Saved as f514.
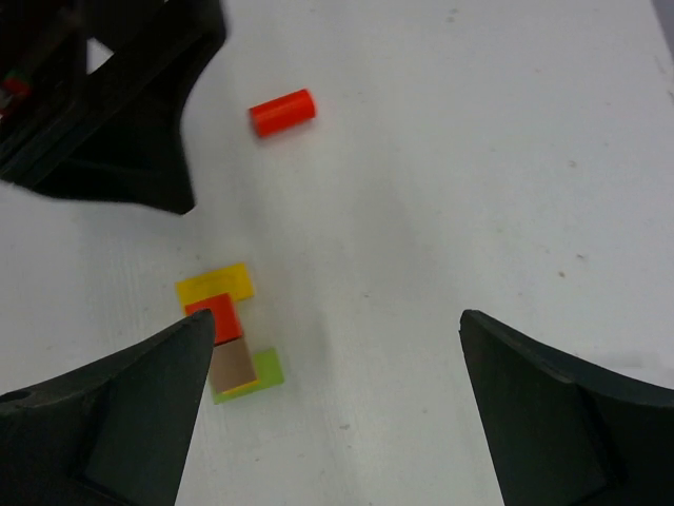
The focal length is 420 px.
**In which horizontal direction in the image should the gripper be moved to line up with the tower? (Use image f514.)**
Left

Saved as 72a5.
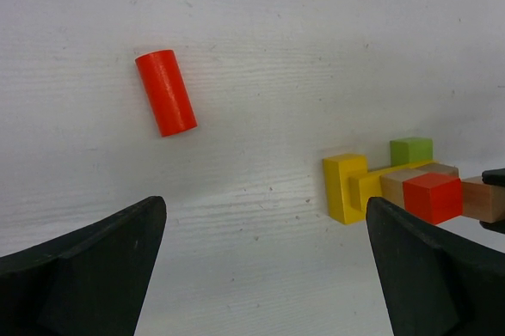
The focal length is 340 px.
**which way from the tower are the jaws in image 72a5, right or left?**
Left

